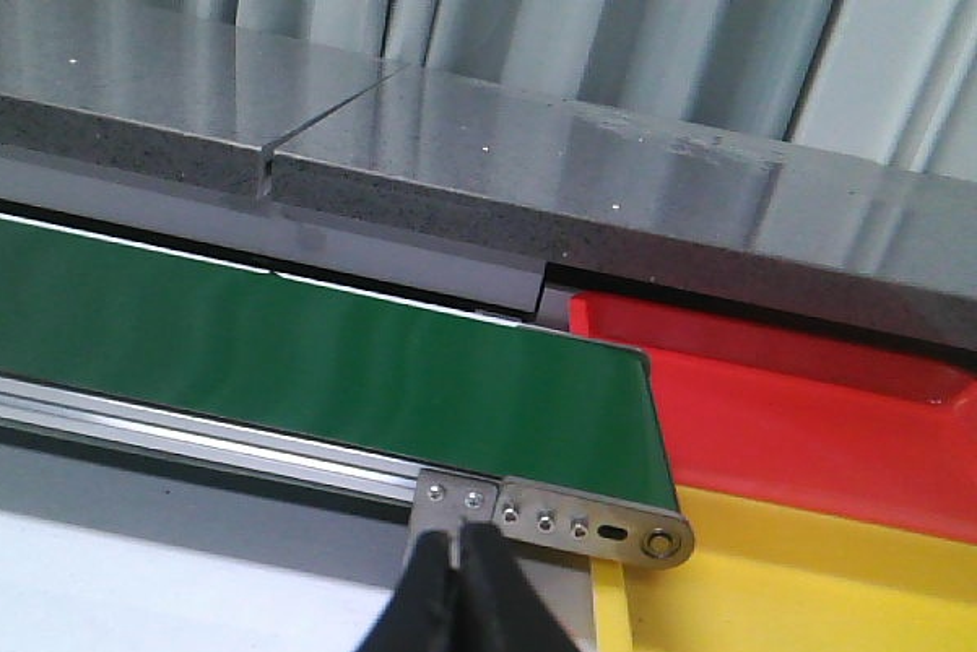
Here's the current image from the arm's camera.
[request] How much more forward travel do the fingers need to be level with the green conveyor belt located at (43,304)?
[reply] 27.1 centimeters
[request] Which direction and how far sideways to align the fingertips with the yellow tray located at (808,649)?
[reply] right: 15.7 centimeters
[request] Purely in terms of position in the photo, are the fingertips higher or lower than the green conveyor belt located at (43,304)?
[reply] lower
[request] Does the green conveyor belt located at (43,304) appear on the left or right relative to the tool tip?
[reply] left
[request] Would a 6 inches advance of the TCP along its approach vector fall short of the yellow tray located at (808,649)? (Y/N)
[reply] Y
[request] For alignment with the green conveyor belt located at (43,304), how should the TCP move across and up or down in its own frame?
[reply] left: 19.9 centimeters and down: 3.4 centimeters
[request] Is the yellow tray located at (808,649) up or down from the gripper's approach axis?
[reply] down
